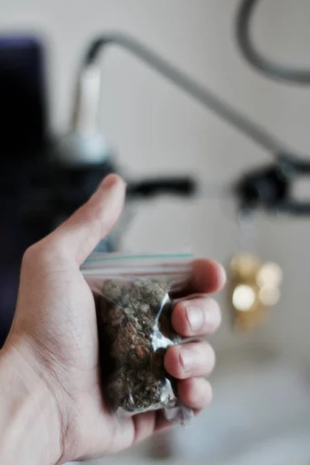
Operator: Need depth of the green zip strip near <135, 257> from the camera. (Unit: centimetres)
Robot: That's 47.3 centimetres.
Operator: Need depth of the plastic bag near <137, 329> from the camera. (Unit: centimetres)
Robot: That's 45.1 centimetres.
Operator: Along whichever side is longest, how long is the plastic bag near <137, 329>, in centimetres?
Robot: My estimate is 7.7 centimetres.
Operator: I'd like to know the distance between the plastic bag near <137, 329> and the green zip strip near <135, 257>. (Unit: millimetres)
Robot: About 41 millimetres.
